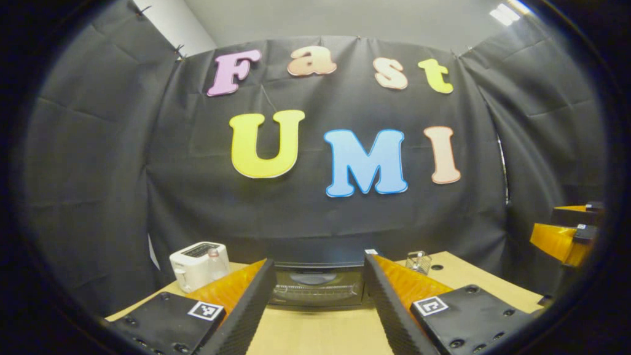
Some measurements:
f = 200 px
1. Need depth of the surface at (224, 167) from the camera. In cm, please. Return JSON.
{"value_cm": 81.1}
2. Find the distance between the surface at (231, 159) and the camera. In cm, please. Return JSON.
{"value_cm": 81.6}
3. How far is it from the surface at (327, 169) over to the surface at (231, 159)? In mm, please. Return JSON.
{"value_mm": 429}
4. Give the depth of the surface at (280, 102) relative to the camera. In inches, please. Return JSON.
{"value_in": 34.3}
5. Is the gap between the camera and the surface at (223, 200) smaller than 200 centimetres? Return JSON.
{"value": true}
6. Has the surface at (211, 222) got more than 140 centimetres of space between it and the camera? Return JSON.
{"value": false}
